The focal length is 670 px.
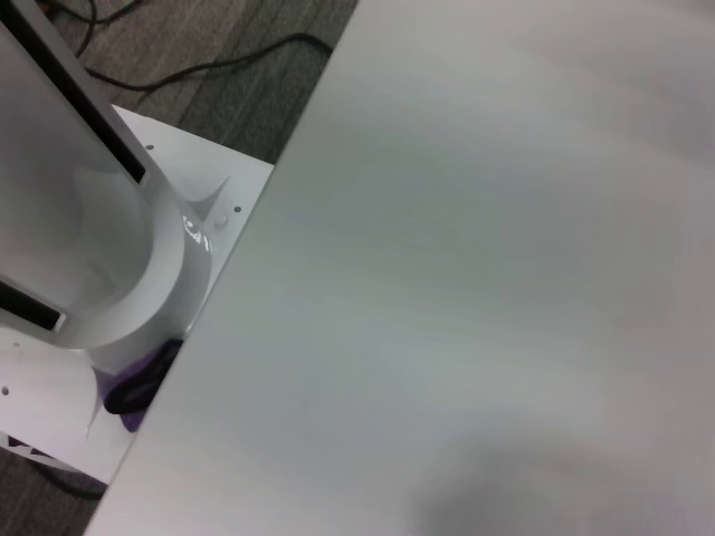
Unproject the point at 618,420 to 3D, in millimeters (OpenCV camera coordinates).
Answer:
(78, 47, 211)

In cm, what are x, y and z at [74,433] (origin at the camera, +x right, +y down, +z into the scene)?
(-29.4, 16.7, 69.2)

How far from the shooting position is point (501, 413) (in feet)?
0.70

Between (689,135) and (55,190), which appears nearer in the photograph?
(689,135)

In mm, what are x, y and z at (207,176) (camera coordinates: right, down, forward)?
(-179, -105, 768)

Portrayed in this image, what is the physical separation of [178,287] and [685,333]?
20.51 inches

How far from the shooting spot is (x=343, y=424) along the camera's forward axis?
0.21 meters

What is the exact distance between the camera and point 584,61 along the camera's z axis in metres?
0.25

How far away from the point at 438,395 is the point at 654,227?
93 mm

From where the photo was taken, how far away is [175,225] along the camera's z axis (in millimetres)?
647

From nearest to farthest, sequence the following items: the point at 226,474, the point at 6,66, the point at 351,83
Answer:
the point at 226,474 < the point at 351,83 < the point at 6,66

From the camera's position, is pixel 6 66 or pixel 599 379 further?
pixel 6 66

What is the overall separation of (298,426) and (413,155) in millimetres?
103

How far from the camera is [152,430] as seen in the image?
0.22 m

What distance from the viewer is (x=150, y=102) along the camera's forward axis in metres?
1.08

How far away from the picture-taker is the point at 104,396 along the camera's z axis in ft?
2.28

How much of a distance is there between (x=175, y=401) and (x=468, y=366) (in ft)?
0.31

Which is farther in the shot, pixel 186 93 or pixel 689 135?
pixel 186 93

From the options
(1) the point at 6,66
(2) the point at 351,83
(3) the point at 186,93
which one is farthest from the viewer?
(3) the point at 186,93

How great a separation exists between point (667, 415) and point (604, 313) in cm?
3.6

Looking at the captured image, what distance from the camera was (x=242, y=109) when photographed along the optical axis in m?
1.07

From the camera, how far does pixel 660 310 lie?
0.22 metres

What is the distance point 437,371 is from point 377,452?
0.03 meters
